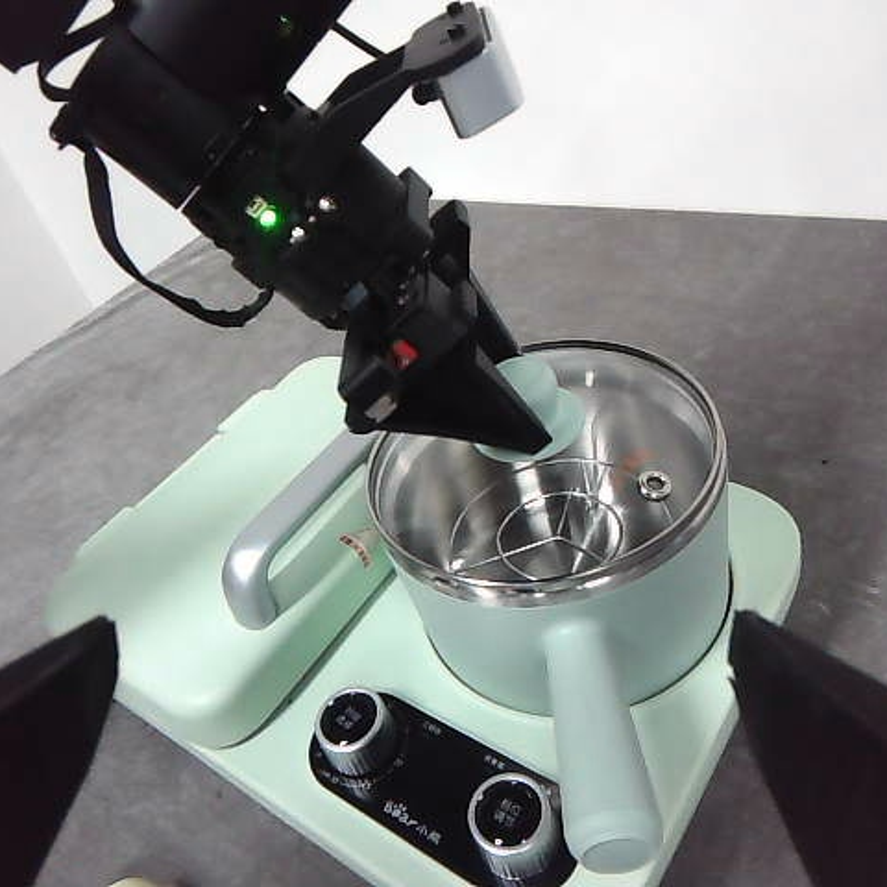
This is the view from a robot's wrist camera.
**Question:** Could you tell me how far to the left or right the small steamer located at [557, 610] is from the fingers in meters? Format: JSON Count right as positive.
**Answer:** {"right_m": 0.050}

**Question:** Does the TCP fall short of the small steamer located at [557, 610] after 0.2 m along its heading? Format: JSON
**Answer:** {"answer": false}

